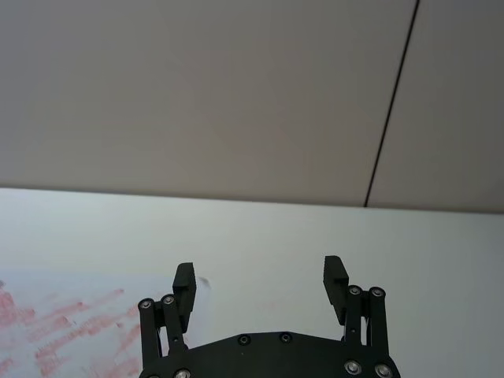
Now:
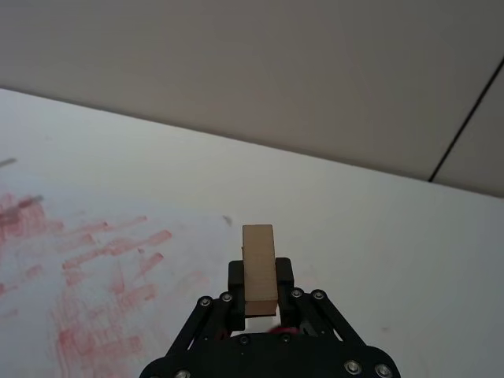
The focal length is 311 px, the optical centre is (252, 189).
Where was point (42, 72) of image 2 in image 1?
out of view
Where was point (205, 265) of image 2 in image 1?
hidden
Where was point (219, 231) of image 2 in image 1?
hidden
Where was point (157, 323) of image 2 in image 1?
out of view
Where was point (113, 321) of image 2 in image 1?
out of view
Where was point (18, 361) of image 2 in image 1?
out of view
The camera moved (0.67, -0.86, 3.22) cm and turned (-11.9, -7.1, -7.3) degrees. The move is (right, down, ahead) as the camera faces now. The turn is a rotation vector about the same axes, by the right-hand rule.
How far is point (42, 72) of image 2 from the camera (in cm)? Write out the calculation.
Match in image 1: out of view, so can't triangulate
Depth ≈ 47.3 cm
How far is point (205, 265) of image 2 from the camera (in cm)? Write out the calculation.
Match in image 1: hidden, so can't triangulate
Depth ≈ 29.1 cm
